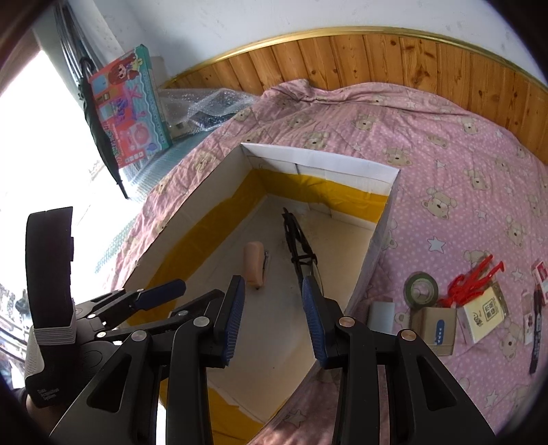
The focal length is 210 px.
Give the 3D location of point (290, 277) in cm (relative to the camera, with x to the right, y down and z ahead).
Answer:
(2.7, 6.9, 28.0)

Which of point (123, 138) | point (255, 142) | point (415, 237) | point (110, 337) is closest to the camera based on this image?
point (110, 337)

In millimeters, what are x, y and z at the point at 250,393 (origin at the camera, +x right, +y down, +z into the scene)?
(-26, 210, 205)

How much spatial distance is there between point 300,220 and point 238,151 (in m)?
0.141

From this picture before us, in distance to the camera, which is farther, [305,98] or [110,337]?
[305,98]

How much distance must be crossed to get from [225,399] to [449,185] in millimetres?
469

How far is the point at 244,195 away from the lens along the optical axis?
0.333 meters

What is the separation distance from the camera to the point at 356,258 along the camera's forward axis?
0.864ft

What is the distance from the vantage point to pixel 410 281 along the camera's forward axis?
0.214 metres

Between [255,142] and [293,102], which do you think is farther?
[293,102]

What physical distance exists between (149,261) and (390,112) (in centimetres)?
57.3

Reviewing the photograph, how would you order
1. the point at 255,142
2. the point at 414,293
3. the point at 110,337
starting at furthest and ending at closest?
the point at 255,142 > the point at 414,293 > the point at 110,337

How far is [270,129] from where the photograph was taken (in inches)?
19.50

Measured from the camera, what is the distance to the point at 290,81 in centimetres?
52.7

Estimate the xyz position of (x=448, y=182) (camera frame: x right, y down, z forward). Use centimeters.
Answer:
(31.1, -7.7, 26.8)

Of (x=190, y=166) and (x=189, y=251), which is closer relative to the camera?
(x=189, y=251)

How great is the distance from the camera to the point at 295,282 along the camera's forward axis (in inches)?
10.80

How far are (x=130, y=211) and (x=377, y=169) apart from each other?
69.1 cm

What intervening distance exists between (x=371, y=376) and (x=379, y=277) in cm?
22.1

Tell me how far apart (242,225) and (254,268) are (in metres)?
0.100

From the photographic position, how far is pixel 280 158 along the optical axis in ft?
0.879

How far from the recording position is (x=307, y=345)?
0.729 feet

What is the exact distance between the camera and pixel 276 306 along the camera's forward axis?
264mm
